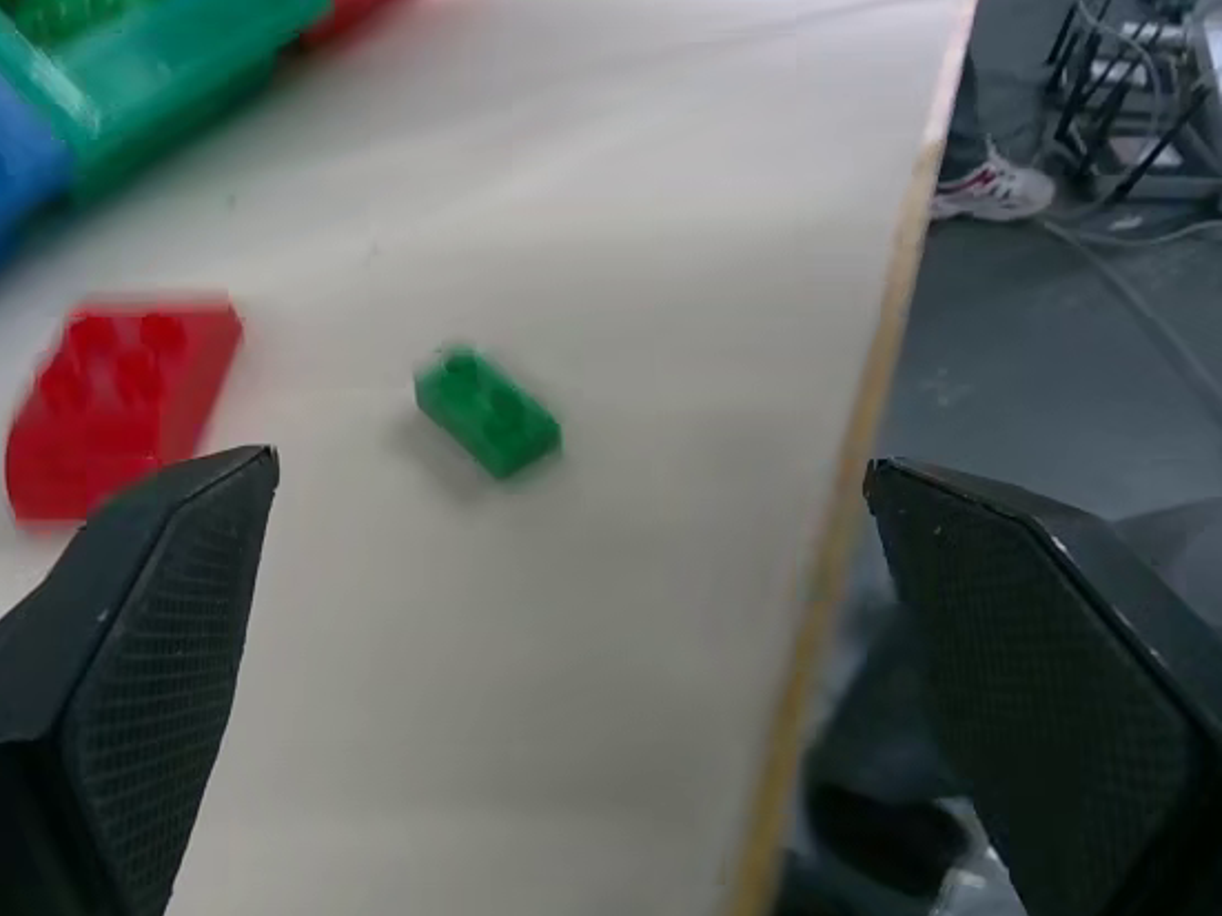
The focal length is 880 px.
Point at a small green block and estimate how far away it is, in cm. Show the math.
Pixel: (464, 391)
Edge pixels: (459, 441), (514, 383)
Apparent size = √((514 − 459)² + (441 − 383)²) = 80 px
Physical size ≈ 1.7 cm
Distance = focal length × physical size / apparent size = 880 × 1.7 / 80 = 18.7 cm
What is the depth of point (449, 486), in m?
0.181
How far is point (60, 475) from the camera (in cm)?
17.1
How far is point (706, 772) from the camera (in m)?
0.131
